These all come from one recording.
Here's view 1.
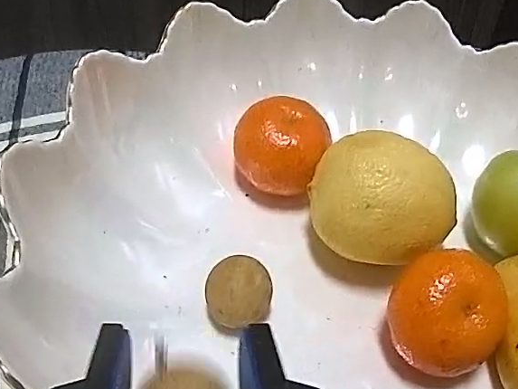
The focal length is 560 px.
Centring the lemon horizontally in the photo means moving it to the left.
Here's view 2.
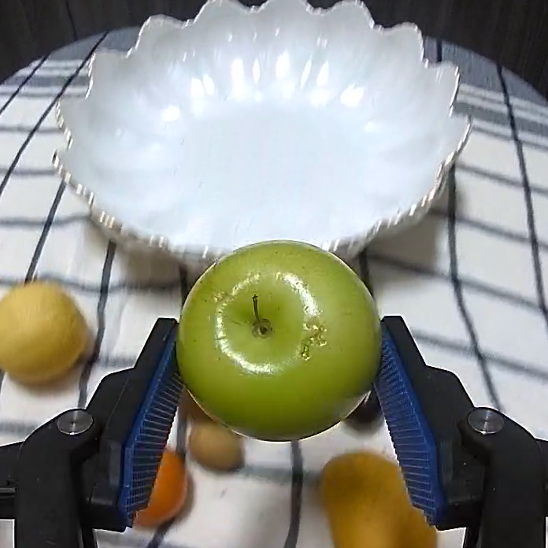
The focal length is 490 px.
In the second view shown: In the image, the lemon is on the left.
